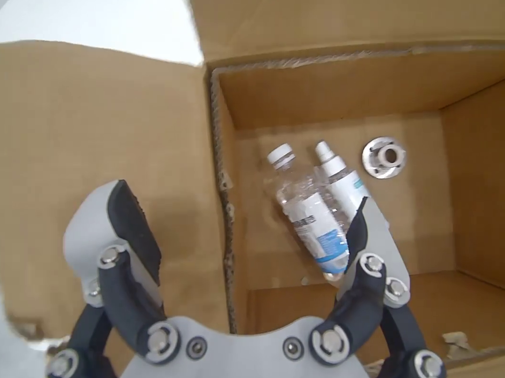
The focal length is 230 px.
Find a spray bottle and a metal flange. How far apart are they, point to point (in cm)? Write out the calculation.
Spray bottle: pixel (338, 175), depth ≈ 28.2 cm
Metal flange: pixel (383, 157), depth ≈ 29.5 cm
Gap across the image ≈ 6.9 cm
Depth gap = 29.5 - 28.2 = 1.3 cm
Distance = √(gap across the image² + depth gap²) = √(6.9² + 1.3²) = 7.0 cm
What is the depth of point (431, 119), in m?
0.31
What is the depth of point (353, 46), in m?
0.17
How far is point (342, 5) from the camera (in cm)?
14.1
